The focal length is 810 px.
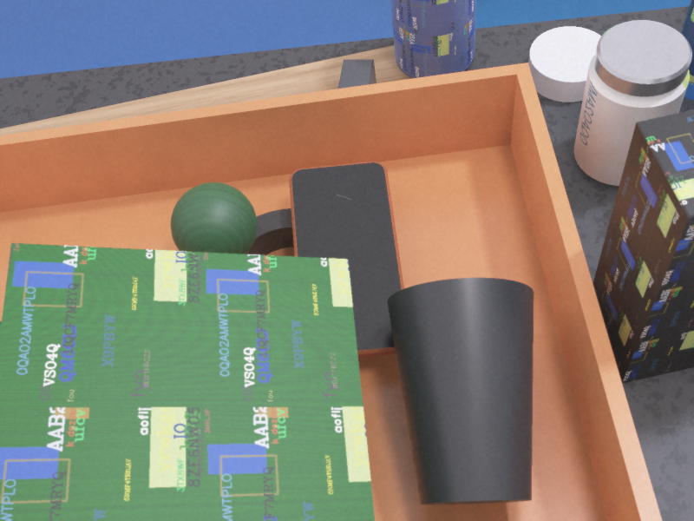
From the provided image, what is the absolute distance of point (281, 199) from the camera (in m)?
0.607

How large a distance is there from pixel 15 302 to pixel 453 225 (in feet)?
1.000

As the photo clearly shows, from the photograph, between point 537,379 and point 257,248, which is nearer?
point 537,379

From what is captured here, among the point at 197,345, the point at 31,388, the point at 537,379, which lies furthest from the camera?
the point at 537,379

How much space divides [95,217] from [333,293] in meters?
0.263

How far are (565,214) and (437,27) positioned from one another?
0.665 feet

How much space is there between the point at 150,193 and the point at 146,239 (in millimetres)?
44

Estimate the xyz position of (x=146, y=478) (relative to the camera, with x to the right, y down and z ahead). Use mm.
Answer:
(-91, 99, 365)

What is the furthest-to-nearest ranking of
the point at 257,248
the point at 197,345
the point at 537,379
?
1. the point at 257,248
2. the point at 537,379
3. the point at 197,345

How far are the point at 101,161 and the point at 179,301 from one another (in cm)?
22.5

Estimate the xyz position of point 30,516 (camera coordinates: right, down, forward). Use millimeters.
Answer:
(-135, 109, 346)

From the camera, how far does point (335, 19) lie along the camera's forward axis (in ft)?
6.423

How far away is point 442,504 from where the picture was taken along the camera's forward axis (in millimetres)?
469

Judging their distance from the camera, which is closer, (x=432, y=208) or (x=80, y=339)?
(x=80, y=339)

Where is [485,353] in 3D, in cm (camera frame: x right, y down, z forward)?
(7.3, 4.9, 42.7)

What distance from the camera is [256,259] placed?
1.428 feet

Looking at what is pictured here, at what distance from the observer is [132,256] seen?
16.41 inches

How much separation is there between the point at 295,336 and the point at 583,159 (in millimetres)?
280

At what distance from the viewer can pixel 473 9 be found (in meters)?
0.617

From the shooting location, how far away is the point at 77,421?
14.55 inches

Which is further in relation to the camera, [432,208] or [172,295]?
[432,208]

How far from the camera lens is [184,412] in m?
0.384

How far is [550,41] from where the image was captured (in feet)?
2.116
